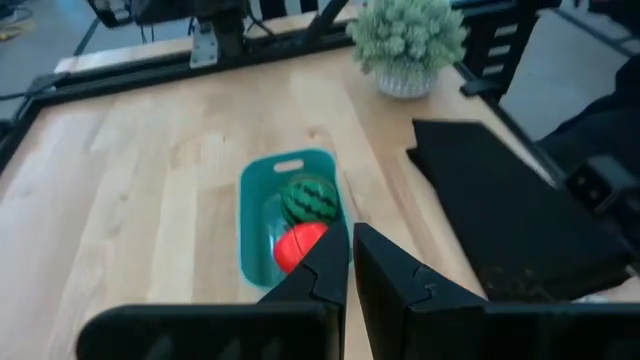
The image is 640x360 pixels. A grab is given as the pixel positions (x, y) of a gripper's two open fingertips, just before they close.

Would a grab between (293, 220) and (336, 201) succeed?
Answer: No

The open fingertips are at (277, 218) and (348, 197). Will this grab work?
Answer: Yes

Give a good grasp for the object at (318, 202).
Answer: [[274, 226], [355, 211]]

